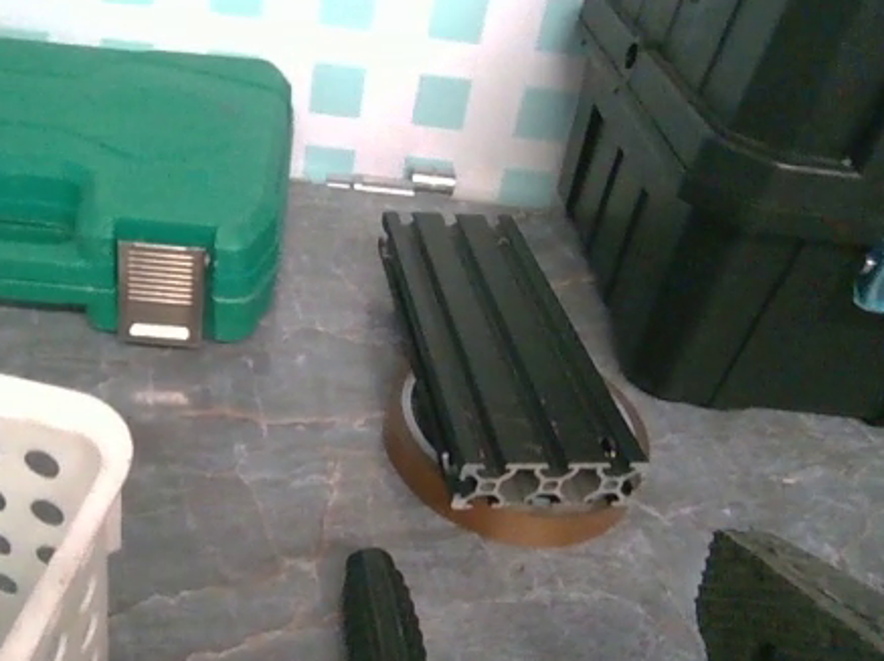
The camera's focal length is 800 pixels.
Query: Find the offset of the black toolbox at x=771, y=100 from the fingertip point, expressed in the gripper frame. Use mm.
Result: right 122 millimeters, up 36 millimeters and forward 184 millimeters
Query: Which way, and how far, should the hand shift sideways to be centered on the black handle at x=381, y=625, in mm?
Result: right 3 millimeters
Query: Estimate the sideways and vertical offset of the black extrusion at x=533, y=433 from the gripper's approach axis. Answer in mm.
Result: right 51 millimeters and down 59 millimeters
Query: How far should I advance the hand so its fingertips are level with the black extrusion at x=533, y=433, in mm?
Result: 143 millimeters
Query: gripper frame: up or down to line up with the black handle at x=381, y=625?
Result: down
